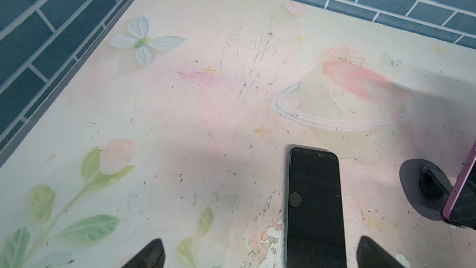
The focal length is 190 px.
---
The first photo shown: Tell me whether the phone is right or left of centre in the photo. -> Right.
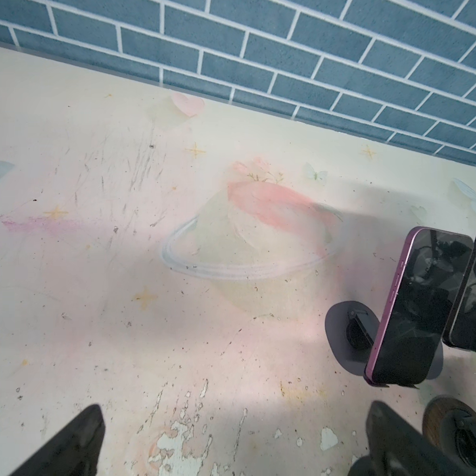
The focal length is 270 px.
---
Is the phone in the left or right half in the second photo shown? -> Right.
